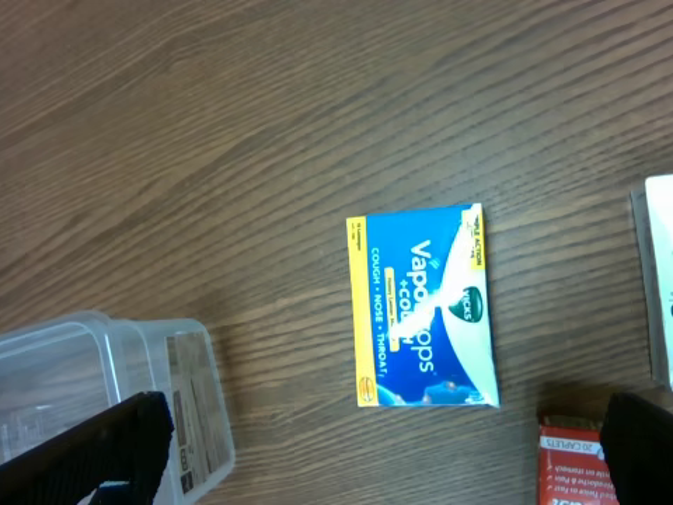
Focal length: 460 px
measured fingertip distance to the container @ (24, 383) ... 41cm
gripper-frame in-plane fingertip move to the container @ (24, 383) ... left 29cm; down 18cm
